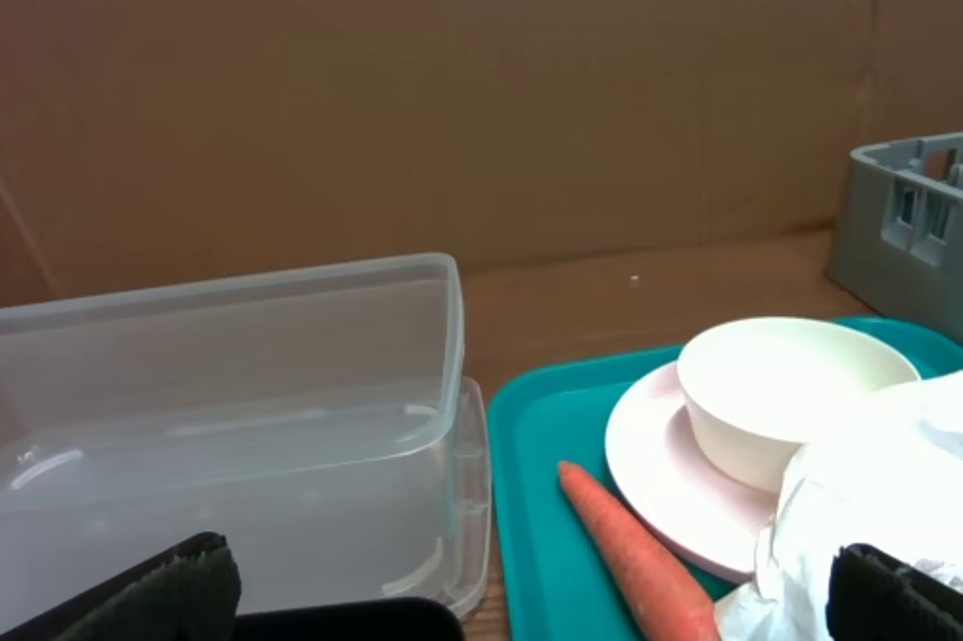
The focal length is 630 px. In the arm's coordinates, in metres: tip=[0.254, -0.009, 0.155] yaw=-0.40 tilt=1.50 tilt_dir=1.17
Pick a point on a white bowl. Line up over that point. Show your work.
White bowl: pixel (774, 371)
Where the gripper would land: below the picture
Offset right in the picture ≈ 0.119 m
Offset up in the picture ≈ 0.216 m
Picture right, in the arm's axes = (cos(yaw), sin(yaw)) = (cos(-0.40), sin(-0.40)) = (0.921, -0.389)
Picture up, in the arm's axes = (-sin(yaw), cos(yaw)) = (0.389, 0.921)
Move = offset right * picture right + offset up * picture up = 0.119 * (0.921, -0.389) + 0.216 * (0.389, 0.921) = (0.194, 0.153) m
Goal = tip + move = (0.254, -0.009) + (0.194, 0.153) = (0.448, 0.144) m
Distance to move = sqrt(0.194^2 + 0.153^2) = 0.247 m
Lined up before moving (within 0.02 m)? 0.247 >= 0.02, so no
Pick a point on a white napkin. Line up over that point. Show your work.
White napkin: pixel (902, 486)
Where the gripper would land: below the picture
Offset right in the picture ≈ 0.138 m
Offset up in the picture ≈ 0.119 m
Picture right, in the arm's axes = (cos(yaw), sin(yaw)) = (cos(-0.40), sin(-0.40)) = (0.921, -0.389)
Picture up, in the arm's axes = (-sin(yaw), cos(yaw)) = (0.389, 0.921)
Move = offset right * picture right + offset up * picture up = 0.138 * (0.921, -0.389) + 0.119 * (0.389, 0.921) = (0.173, 0.056) m
Goal = tip + move = (0.254, -0.009) + (0.173, 0.056) = (0.427, 0.047) m
Distance to move = sqrt(0.173^2 + 0.056^2) = 0.182 m
Lined up before moving (within 0.02 m)? 0.182 >= 0.02, so no
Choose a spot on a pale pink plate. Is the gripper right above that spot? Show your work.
Pale pink plate: pixel (701, 509)
Where the gripper would land: below the picture
Offset right in the picture ≈ 0.070 m
Offset up in the picture ≈ 0.160 m
Picture right, in the arm's axes = (cos(yaw), sin(yaw)) = (cos(-0.40), sin(-0.40)) = (0.921, -0.389)
Picture up, in the arm's axes = (-sin(yaw), cos(yaw)) = (0.389, 0.921)
Move = offset right * picture right + offset up * picture up = 0.070 * (0.921, -0.389) + 0.160 * (0.389, 0.921) = (0.127, 0.120) m
Goal = tip + move = (0.254, -0.009) + (0.127, 0.120) = (0.381, 0.111) m
Distance to move = sqrt(0.127^2 + 0.120^2) = 0.175 m
Lined up (within 0.02 m)? 0.175 >= 0.02, so no
